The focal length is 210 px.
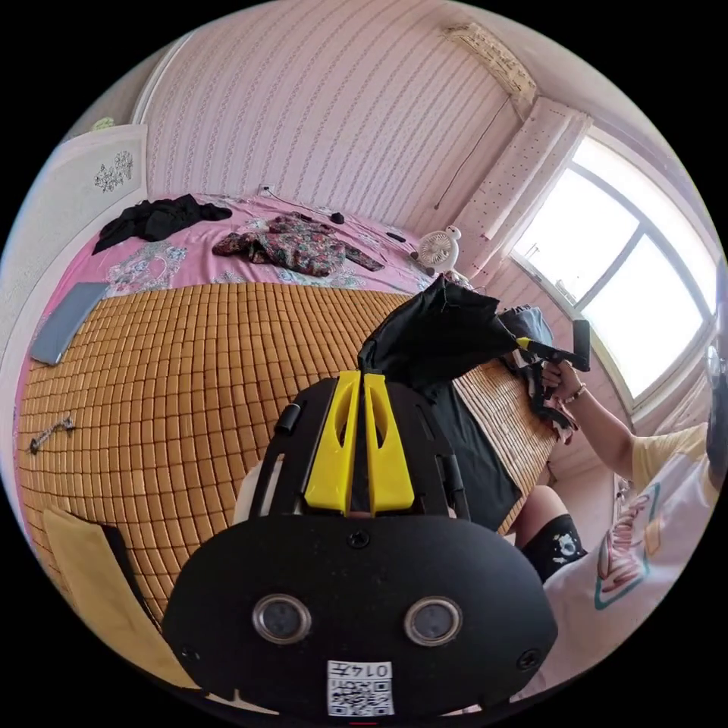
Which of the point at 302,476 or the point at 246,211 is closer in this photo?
the point at 302,476

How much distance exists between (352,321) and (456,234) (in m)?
0.939

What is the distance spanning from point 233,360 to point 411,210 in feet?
6.527

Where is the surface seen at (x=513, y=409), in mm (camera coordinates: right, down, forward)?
(552, 146, 697)

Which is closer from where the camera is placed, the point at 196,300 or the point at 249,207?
the point at 196,300

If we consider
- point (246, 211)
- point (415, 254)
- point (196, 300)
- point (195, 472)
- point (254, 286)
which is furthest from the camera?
point (415, 254)

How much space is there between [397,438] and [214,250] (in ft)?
2.654

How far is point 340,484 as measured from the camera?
6.4 cm

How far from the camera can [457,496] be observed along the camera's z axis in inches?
2.41

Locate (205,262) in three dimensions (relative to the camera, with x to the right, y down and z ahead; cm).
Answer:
(-50.8, -34.1, 49.8)

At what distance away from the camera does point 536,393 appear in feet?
2.514

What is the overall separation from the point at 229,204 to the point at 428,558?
4.738 feet

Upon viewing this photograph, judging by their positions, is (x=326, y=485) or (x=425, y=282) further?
(x=425, y=282)

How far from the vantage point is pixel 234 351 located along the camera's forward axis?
384 millimetres

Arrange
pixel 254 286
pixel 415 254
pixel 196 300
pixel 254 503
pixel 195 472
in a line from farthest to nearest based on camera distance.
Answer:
pixel 415 254
pixel 254 286
pixel 196 300
pixel 195 472
pixel 254 503

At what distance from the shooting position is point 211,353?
35.7 centimetres

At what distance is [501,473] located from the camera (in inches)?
19.04

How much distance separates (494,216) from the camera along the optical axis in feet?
4.489

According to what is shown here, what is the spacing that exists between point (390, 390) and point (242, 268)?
0.682 m

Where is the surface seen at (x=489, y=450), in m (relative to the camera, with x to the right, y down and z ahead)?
(0.341, 0.221, 0.520)

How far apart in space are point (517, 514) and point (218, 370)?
2.630 feet

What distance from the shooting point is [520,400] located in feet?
2.503

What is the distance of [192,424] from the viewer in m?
0.271
